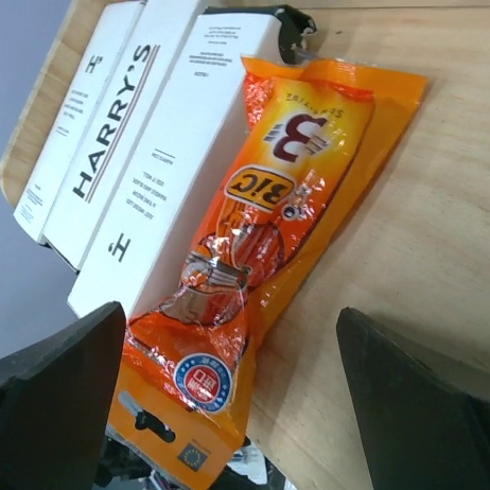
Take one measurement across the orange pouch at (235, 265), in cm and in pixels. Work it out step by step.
Real span ≈ 16.6 cm
Edges: (138, 452), (341, 63)
Span in pixels = √((341 - 138)² + (452 - 63)²) = 439 px
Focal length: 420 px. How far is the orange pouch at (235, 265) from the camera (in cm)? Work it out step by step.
Depth = focal length · real span / span in pixels = 420 · 16.6 / 439 = 15.9 cm
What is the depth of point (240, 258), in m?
0.156
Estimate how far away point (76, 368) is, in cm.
10.3
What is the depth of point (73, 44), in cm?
28.8
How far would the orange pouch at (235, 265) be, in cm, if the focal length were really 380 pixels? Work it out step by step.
Depth = focal length · real span / span in pixels = 380 · 16.6 / 439 = 14.4 cm
